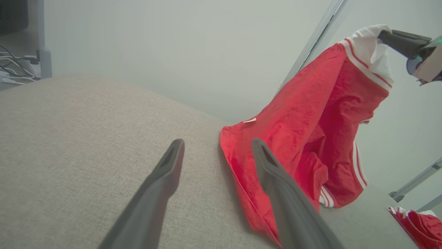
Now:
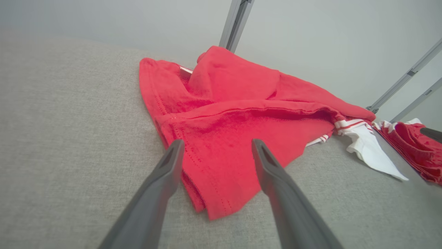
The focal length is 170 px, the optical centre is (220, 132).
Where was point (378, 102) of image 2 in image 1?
[404, 189]
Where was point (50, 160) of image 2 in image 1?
[196, 184]
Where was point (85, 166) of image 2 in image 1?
[212, 191]
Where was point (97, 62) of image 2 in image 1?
[201, 126]
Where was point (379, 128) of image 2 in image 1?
[394, 212]
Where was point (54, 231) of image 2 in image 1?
[205, 221]
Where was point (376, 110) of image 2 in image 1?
[402, 196]
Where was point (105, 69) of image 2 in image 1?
[207, 132]
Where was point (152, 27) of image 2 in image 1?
[217, 96]
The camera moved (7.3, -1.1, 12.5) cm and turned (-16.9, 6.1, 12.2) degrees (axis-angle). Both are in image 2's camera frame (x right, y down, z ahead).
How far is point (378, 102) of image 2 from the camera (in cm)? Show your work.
Match in image 1: (404, 189)
Lens distortion: too large to triangulate
Depth by eye ≈ 97.1 cm
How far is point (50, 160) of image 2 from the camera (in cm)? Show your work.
Match in image 1: (196, 184)
Lens distortion: too large to triangulate
Depth by eye ≈ 11.8 cm
